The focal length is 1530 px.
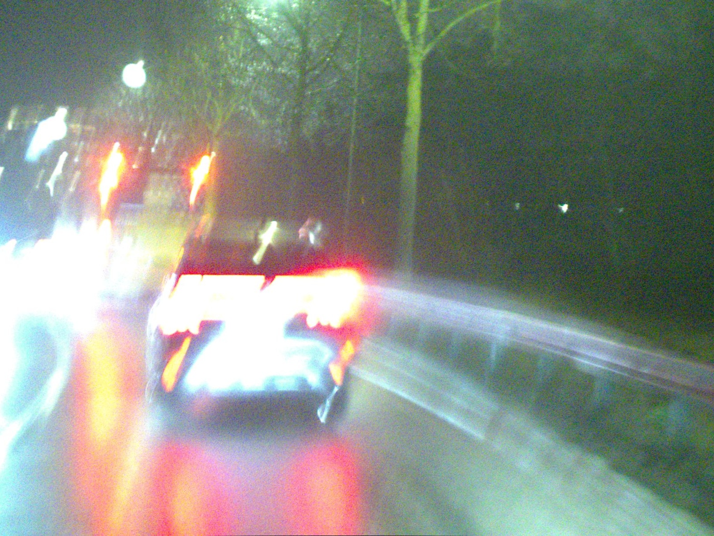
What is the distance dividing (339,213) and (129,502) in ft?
13.8

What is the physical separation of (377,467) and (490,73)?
17.5m

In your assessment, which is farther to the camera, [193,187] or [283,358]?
[193,187]

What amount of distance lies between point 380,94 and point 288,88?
331cm

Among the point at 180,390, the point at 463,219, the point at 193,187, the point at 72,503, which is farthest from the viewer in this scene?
the point at 463,219

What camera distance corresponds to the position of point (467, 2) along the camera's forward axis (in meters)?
24.7

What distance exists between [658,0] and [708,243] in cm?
727

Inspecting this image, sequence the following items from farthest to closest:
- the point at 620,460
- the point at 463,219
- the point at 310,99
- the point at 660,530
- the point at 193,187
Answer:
the point at 463,219 → the point at 310,99 → the point at 193,187 → the point at 620,460 → the point at 660,530

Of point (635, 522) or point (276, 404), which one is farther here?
point (276, 404)

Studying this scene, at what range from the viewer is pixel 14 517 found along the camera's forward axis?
844 cm

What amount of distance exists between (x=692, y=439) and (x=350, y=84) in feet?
93.2

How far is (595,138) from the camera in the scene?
1492 inches

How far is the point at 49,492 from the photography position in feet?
30.0

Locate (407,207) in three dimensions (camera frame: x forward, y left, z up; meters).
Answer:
(25.14, -0.83, 0.98)

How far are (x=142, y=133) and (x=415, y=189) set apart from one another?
35.5m

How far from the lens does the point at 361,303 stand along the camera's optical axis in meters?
12.6

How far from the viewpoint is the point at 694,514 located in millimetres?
8128

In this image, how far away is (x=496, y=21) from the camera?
23.9 meters

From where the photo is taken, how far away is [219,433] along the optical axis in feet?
39.7

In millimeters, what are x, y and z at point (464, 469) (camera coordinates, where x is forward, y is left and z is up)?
(10169, -714, -1324)

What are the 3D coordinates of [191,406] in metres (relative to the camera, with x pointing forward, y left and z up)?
(12.26, 1.33, -1.10)

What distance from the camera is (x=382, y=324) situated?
12.5m

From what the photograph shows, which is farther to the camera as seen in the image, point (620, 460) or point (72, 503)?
point (620, 460)
